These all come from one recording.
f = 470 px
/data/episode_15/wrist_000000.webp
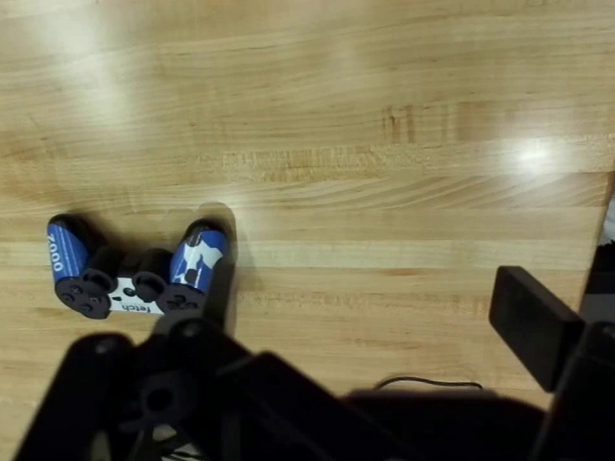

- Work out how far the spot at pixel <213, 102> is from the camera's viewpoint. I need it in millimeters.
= 325
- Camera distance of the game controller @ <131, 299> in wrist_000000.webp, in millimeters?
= 378
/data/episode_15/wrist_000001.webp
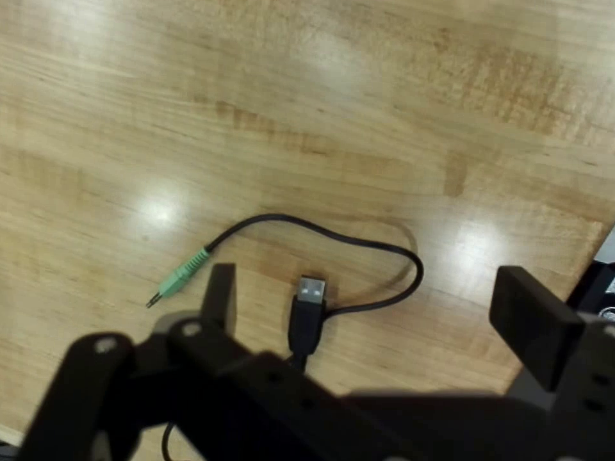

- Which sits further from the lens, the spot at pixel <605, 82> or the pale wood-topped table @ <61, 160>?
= pale wood-topped table @ <61, 160>
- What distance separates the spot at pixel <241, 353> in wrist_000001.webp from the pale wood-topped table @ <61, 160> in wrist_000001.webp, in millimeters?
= 181
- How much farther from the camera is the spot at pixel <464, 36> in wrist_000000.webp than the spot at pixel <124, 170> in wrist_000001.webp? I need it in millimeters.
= 59
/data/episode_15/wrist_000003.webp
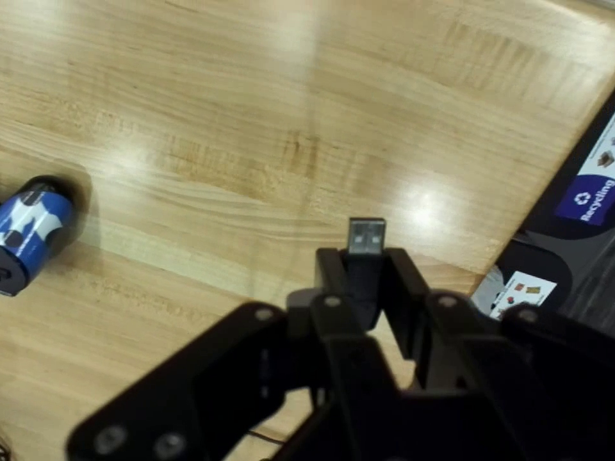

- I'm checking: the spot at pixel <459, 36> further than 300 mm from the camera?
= no
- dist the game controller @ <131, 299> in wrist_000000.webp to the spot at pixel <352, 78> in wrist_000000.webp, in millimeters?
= 243
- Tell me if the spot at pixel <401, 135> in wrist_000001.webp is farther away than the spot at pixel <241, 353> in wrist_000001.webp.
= yes
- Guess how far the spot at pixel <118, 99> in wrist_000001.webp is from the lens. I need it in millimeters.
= 214
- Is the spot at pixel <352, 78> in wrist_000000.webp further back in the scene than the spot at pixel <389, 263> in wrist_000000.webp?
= no
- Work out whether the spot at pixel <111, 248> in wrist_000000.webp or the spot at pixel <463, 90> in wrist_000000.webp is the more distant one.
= spot at pixel <111, 248> in wrist_000000.webp
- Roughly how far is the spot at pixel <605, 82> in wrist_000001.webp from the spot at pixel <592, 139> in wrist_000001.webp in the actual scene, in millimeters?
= 21
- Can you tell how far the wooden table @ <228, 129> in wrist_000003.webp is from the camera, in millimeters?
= 278
